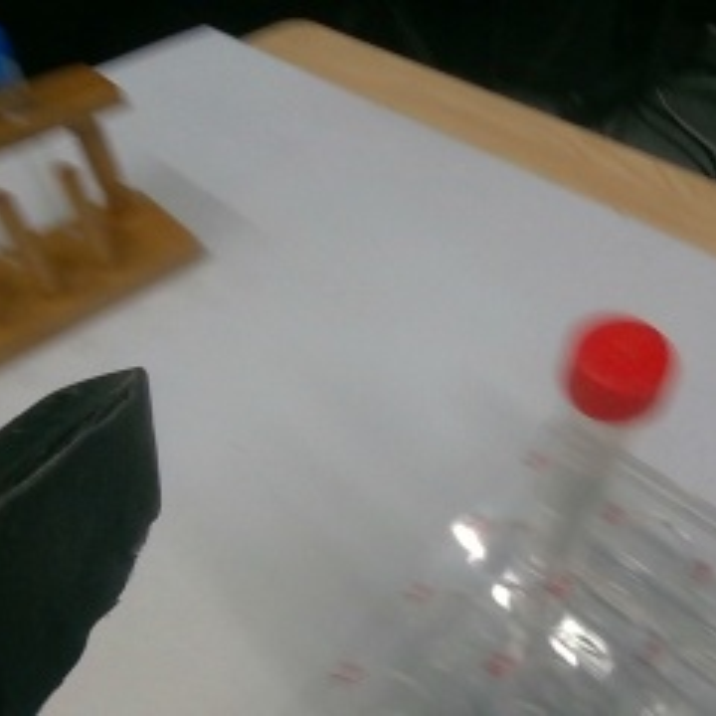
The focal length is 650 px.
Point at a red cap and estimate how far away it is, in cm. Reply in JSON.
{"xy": [622, 350], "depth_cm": 12.7}
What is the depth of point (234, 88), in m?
0.48
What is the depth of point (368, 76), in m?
0.53
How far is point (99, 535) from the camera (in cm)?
7.2
